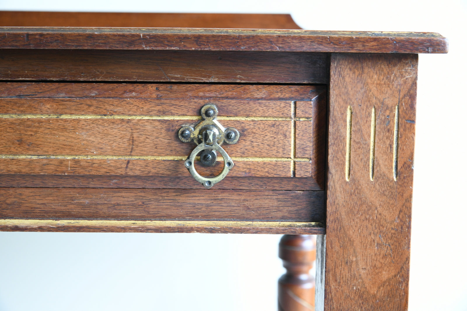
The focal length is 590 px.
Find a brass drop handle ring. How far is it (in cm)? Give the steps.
Location: (208, 144)
Opposite edges: (208, 104), (208, 188)
Apparent size = 188 - 104 = 84 px
True size ≈ 6.0 cm
Depth = focal length × true size / apparent size = 590 × 6.0 / 84 = 42.1 cm
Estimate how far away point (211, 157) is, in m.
0.421
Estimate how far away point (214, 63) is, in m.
0.424
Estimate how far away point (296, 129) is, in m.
0.425
